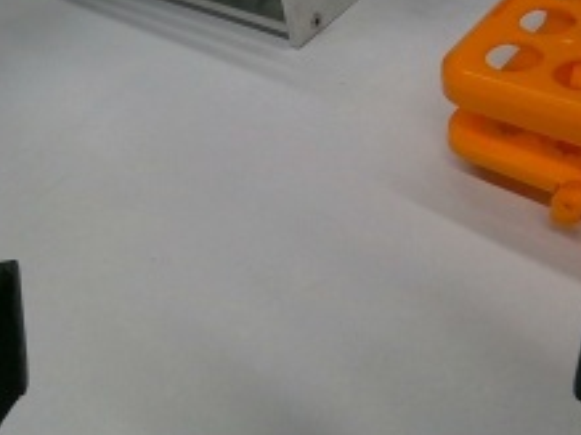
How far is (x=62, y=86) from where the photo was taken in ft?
1.112

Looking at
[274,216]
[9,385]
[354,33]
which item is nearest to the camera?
[9,385]

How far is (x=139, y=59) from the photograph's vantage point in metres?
0.340

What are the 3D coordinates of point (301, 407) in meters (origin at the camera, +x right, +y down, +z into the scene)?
(0.003, 0.061, 0.184)

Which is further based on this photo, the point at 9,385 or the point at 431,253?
the point at 431,253

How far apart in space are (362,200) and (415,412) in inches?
3.51

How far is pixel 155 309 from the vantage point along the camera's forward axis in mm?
220

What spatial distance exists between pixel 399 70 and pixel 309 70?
45 mm

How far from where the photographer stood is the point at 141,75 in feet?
1.078

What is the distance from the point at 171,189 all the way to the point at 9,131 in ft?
0.420

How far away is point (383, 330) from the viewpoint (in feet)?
0.646

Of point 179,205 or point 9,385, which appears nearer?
point 9,385

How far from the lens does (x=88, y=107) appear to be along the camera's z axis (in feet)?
1.044

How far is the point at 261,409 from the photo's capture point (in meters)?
0.186

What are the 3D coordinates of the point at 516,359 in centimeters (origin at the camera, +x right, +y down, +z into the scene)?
(6.9, 4.4, 18.2)

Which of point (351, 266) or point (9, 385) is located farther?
point (351, 266)

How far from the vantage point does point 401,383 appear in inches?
7.23

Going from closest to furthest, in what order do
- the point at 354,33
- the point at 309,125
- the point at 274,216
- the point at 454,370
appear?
the point at 454,370 < the point at 274,216 < the point at 309,125 < the point at 354,33

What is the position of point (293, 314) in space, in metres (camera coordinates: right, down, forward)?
(0.001, 0.035, 0.207)

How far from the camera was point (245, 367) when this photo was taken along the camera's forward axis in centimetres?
19.7

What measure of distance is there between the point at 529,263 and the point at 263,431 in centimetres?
10.6

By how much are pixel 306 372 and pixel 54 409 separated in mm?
92

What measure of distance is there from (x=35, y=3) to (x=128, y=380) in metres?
0.337
